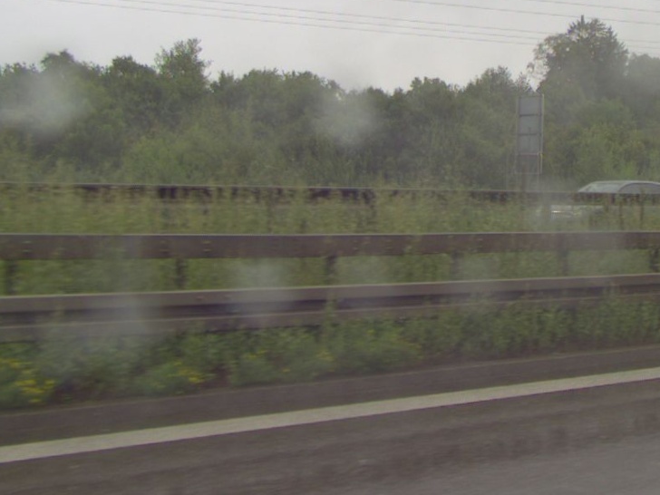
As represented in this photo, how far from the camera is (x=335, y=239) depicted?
24.7ft

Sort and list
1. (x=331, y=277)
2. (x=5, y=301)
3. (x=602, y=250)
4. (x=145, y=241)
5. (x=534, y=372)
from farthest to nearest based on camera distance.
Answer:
(x=602, y=250), (x=534, y=372), (x=331, y=277), (x=145, y=241), (x=5, y=301)

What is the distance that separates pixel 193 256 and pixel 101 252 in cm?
79

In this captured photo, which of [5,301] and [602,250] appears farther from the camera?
[602,250]

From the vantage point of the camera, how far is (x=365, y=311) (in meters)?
7.46

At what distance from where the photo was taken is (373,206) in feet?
32.4

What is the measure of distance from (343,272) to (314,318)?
1.84 ft

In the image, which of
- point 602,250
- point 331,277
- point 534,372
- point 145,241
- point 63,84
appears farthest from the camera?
point 63,84

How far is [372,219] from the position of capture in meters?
9.09

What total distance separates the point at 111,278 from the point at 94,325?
1.46 feet

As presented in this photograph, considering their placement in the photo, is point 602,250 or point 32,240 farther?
point 602,250

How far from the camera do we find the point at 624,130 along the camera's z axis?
64090 millimetres

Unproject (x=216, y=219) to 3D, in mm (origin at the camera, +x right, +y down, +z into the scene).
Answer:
(-1103, -264, 8761)

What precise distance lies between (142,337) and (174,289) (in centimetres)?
40

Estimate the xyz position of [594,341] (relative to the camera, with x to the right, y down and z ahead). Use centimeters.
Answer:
(252, 86, 848)

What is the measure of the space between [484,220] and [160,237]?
4.44 m

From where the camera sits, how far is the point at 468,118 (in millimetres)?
70877

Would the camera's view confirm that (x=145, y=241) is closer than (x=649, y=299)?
Yes

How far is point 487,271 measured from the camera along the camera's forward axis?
8644mm

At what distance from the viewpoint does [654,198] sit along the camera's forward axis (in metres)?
11.4

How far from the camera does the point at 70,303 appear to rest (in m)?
6.46

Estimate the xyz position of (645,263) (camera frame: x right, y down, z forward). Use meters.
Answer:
(3.35, 0.16, 9.35)

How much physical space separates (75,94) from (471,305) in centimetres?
5618
